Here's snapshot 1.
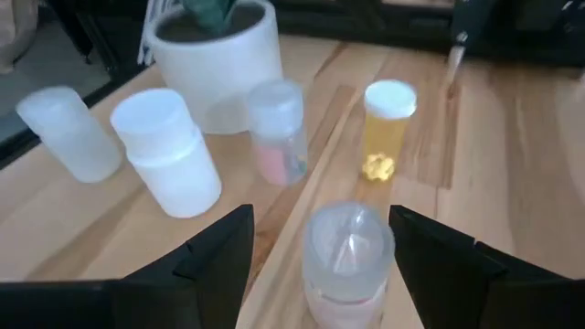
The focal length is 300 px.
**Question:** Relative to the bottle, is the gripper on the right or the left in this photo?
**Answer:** right

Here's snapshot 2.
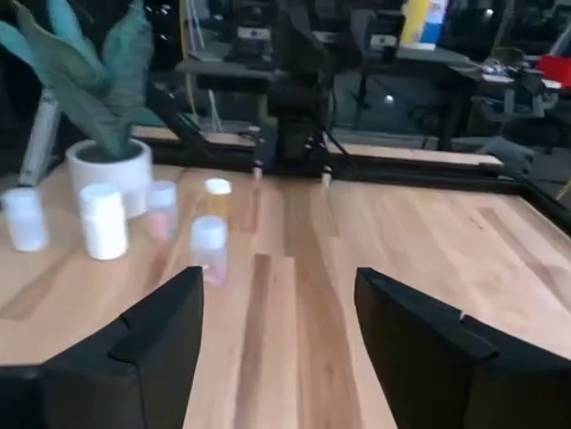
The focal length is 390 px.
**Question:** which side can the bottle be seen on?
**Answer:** left

